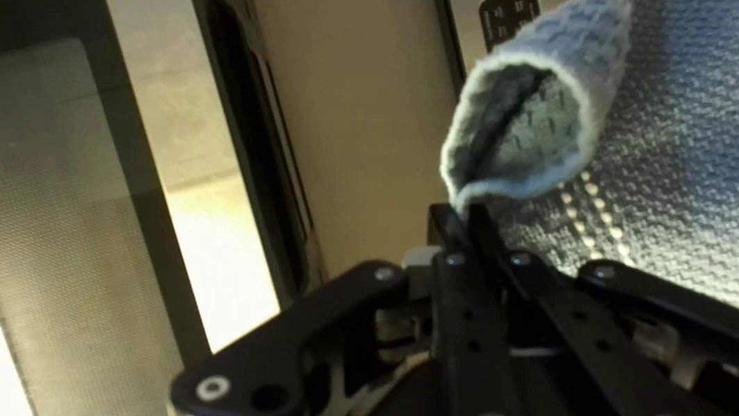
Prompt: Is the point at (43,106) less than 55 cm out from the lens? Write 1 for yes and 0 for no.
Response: 1

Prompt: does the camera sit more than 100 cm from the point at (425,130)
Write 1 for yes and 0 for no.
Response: 0

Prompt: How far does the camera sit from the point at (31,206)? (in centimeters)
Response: About 37.4 cm.

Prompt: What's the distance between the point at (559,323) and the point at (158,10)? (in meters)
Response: About 0.366 m.

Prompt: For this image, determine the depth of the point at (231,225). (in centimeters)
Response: About 38.7 cm.

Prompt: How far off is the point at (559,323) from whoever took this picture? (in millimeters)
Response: About 96 mm.

